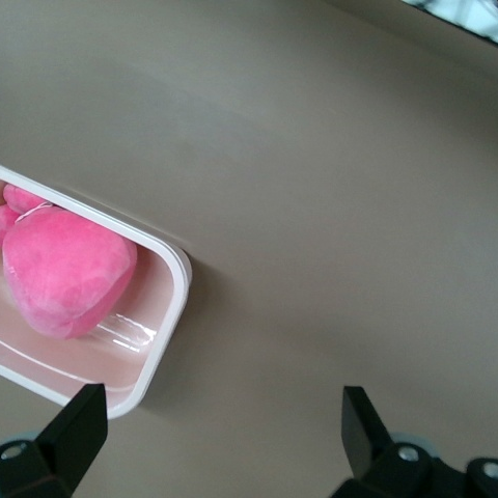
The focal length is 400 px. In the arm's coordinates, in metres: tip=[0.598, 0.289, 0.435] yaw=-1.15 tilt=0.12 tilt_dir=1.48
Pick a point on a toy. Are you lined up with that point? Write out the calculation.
Toy: pixel (70, 267)
Going straight down, the gripper lands at: (275, 273)
Error right in the image ≈ -0.252 m
Error up in the image ≈ 0.021 m
Image right, in the arm's axes = (cos(yaw), sin(yaw)) = (cos(-1.15), sin(-1.15)) = (0.408, -0.913)
Image up, in the arm's axes = (-sin(yaw), cos(yaw)) = (0.913, 0.408)
Move = error right × image right + error up × image up = -0.252 × (0.408, -0.913) + 0.021 × (0.913, 0.408) = (-0.084, 0.239) m
Goal = tip + move = (0.598, 0.289) + (-0.084, 0.239) = (0.514, 0.528) m
Distance to move = √((-0.084)² + 0.239²) = 0.253 m
Lined up (within 0.02 m)? 0.253 ≥ 0.02, so no
